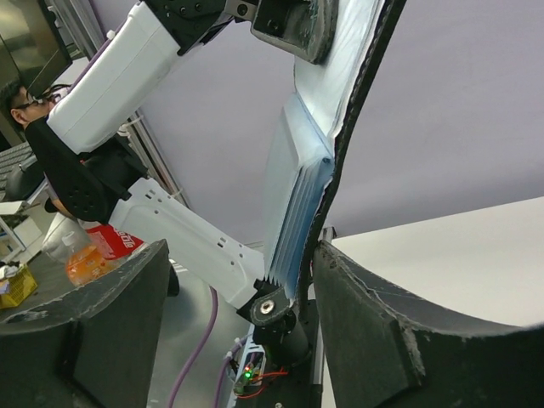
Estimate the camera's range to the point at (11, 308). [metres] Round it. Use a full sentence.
The camera is separated from the point at (11, 308) by 2.99 m.

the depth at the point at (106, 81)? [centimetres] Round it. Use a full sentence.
Looking through the camera, the point at (106, 81) is about 34 cm away.

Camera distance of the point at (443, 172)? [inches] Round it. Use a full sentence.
The camera sees the point at (443, 172) at a depth of 27 in.

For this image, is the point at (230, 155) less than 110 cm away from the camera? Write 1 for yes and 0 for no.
1

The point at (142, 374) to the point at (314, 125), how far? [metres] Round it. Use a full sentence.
The direct distance between the point at (142, 374) and the point at (314, 125) works out to 0.11 m.

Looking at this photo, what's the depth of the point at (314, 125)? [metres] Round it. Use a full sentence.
The estimated depth of the point at (314, 125) from the camera is 0.14 m.

